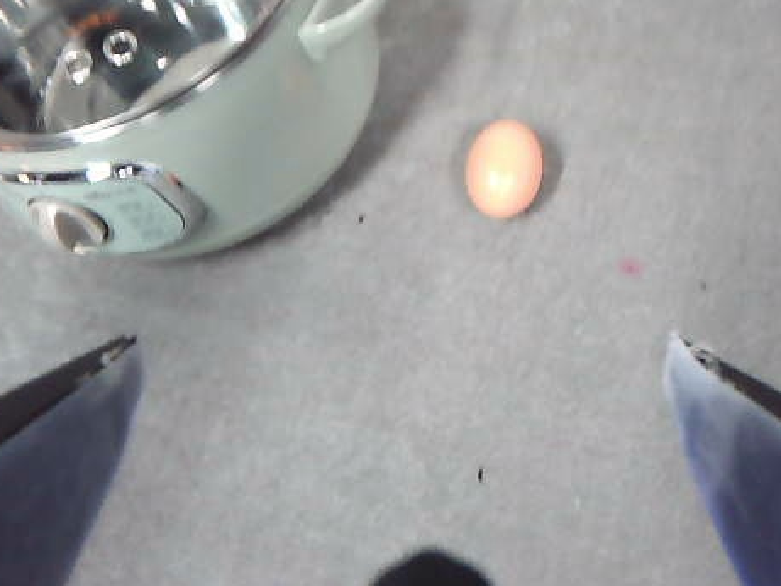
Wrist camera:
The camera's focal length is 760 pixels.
If the gripper's shell got scuffed by the egg at (504,168), which side, left or right in the camera's view, would the scuff most likely be on? right
If a scanner bar swept this photo starting at its right side, which would it pass over later, the egg at (504,168) or the lid? the lid
